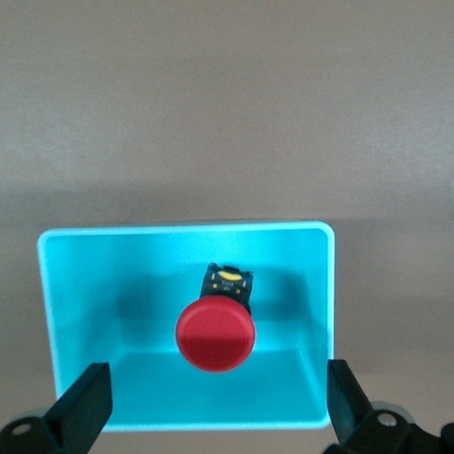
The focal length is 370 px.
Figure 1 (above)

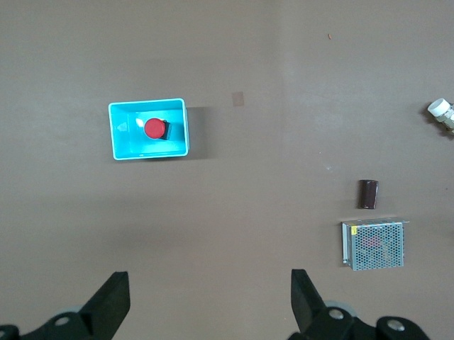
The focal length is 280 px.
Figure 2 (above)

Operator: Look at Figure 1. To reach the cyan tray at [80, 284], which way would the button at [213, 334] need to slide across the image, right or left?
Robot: Left.
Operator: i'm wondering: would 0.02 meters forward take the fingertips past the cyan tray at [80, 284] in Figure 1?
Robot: Nope.
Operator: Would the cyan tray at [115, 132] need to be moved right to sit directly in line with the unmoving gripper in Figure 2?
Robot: Yep.
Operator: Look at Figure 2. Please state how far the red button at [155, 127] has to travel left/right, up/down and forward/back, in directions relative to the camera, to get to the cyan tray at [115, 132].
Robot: Left 0.082 meters; down 0.005 meters; forward 0.015 meters.
